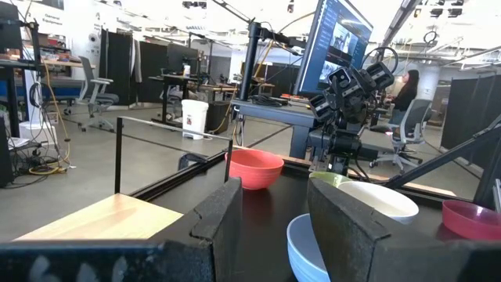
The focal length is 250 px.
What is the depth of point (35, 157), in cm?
265.4
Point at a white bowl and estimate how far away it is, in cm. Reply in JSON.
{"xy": [388, 202], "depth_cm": 53.1}
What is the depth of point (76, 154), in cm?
303.0
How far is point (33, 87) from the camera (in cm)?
279.7
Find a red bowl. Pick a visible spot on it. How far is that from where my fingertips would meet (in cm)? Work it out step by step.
Where the fingertips would meet: at (276, 187), depth ≈ 11.0 cm
Red bowl: at (258, 171), depth ≈ 58.2 cm
Forward = object depth - fingertip depth = 58.2 - 11.0 = 47.2 cm
Right of the fingertips ≈ 0.4 cm
Down from the fingertips ≈ 4.6 cm
Distance = √(forward² + right² + down²) = √(47.2² + 0.4² + 4.6²) = 47.4 cm
